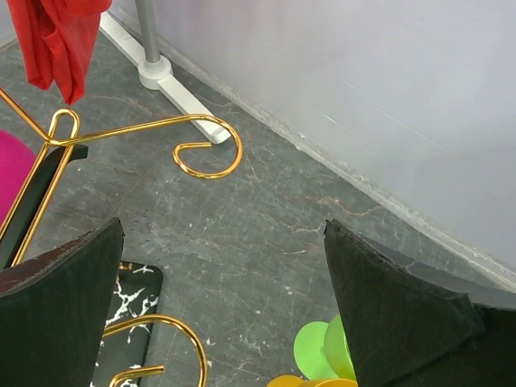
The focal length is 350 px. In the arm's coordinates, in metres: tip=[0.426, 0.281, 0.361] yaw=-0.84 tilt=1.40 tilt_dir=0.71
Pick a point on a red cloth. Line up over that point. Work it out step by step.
Red cloth: at (57, 7)
Spot straight below the gripper: (188, 335)
Error right in the picture: about -0.136 m
Error up in the picture: about 0.225 m
Picture right, in the arm's axes = (cos(yaw), sin(yaw)) = (cos(-0.84), sin(-0.84)) = (0.667, -0.745)
Picture up, in the arm's axes = (-sin(yaw), cos(yaw)) = (0.745, 0.667)
Move = error right * picture right + error up * picture up = -0.136 * (0.667, -0.745) + 0.225 * (0.745, 0.667) = (0.077, 0.251) m
New position = tip + move = (0.426, 0.281) + (0.077, 0.251) = (0.503, 0.532) m
Length of the move = sqrt(0.077^2 + 0.251^2) = 0.263 m
Already lined up (within 0.02 m)? 0.263 >= 0.02, so no
